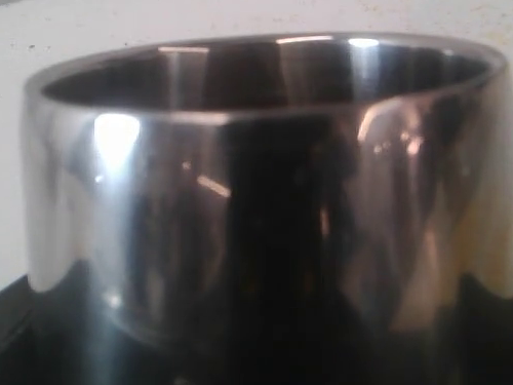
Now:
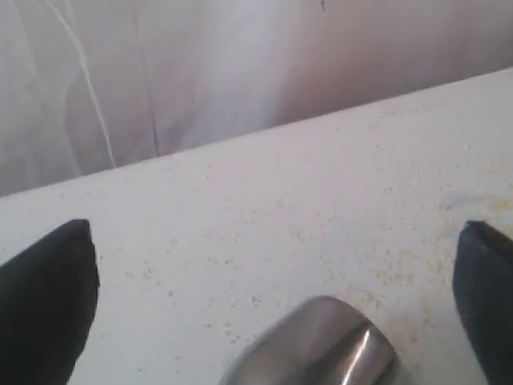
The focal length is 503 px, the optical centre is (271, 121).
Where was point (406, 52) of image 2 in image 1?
out of view
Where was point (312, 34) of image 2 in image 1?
out of view
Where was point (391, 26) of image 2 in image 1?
out of view
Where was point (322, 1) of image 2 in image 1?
out of view
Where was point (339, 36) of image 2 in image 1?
out of view
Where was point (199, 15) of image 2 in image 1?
out of view
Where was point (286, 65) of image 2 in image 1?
out of view
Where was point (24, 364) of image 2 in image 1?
on the gripper
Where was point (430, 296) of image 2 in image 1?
out of view
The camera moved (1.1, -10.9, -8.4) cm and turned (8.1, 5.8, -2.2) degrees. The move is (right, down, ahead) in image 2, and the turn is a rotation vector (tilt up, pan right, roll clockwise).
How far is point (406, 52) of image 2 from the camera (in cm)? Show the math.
Same point in image 1: out of view, so can't triangulate
Depth ≈ 61.8 cm
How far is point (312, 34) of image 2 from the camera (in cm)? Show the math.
Same point in image 1: out of view, so can't triangulate
Depth ≈ 55.7 cm
